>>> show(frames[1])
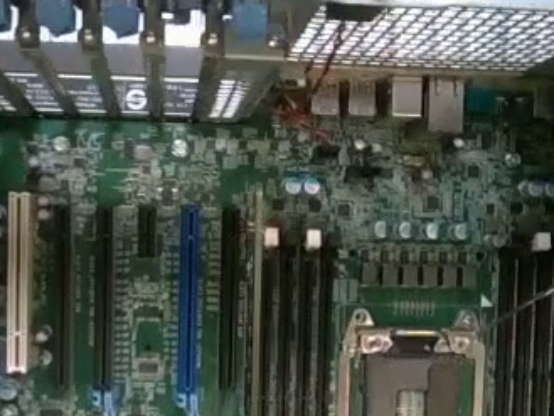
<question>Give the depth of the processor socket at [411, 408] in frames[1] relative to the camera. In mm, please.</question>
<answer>340</answer>
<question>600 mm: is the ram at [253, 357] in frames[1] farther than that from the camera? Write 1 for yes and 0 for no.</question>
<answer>0</answer>
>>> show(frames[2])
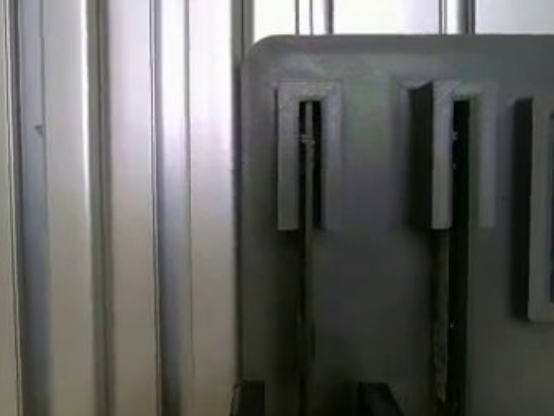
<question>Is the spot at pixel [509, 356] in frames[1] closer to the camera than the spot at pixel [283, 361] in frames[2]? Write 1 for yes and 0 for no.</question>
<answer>0</answer>
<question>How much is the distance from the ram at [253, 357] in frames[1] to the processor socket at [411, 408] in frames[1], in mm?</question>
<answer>87</answer>
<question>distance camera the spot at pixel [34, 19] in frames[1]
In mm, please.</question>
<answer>212</answer>
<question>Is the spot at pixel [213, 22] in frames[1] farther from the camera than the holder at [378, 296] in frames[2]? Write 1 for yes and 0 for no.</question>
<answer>1</answer>
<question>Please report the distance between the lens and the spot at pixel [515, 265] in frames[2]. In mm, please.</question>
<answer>176</answer>
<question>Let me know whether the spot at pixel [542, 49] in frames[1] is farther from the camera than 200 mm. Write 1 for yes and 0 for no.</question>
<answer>1</answer>
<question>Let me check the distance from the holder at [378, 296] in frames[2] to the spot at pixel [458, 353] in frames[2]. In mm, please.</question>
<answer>25</answer>
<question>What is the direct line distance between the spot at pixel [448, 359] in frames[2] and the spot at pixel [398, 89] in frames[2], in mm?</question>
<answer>71</answer>
